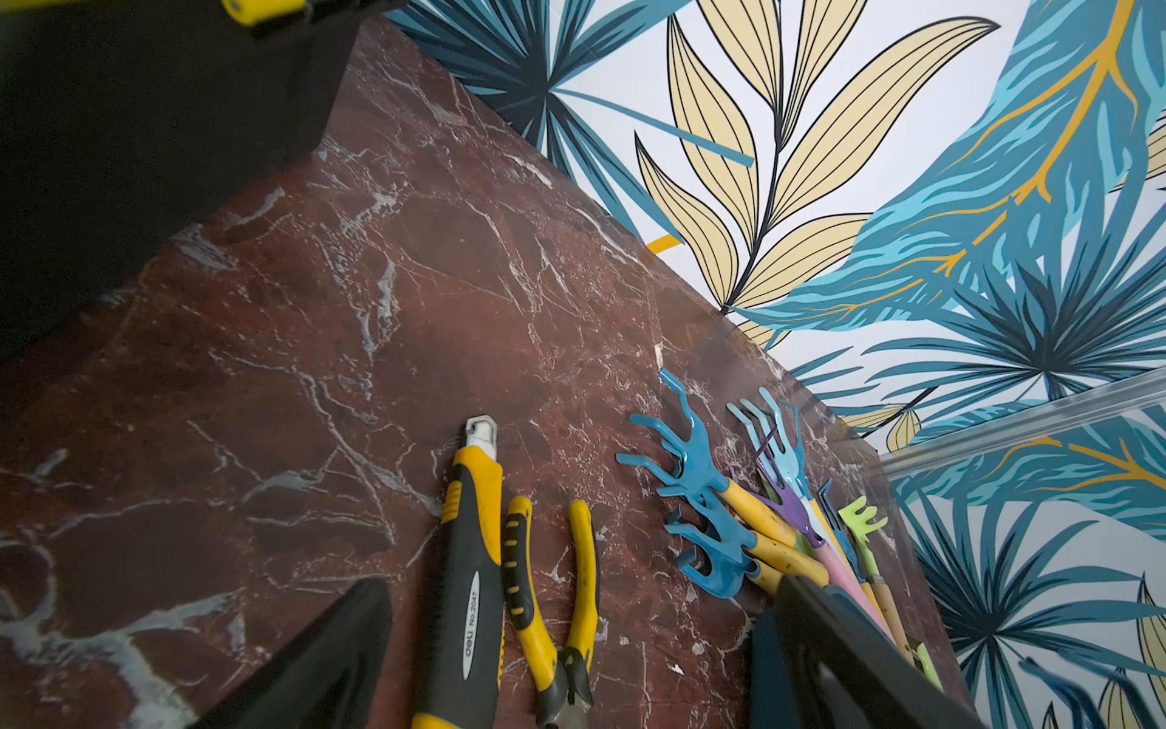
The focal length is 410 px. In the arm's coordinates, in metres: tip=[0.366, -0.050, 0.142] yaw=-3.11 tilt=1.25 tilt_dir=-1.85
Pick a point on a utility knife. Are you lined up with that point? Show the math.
Utility knife: pixel (470, 567)
Where the gripper would land if lowered straight down: (379, 642)
Offset right in the picture ~ 0.026 m
Offset up in the picture ~ 0.027 m
Picture right, in the arm's axes = (cos(yaw), sin(yaw)) = (cos(-3.11), sin(-3.11)) = (-1.000, -0.032)
Picture up, in the arm's axes = (-sin(yaw), cos(yaw)) = (0.032, -1.000)
Move = offset right * picture right + offset up * picture up = 0.026 * (-1.000, -0.032) + 0.027 * (0.032, -1.000) = (-0.025, -0.028) m
Target = tip + move = (0.366, -0.050) + (-0.025, -0.028) = (0.341, -0.078) m
Distance to move = sqrt((-0.025)**2 + (-0.028)**2) = 0.038 m
Lined up (within 0.02 m)? 0.038 >= 0.02, so no
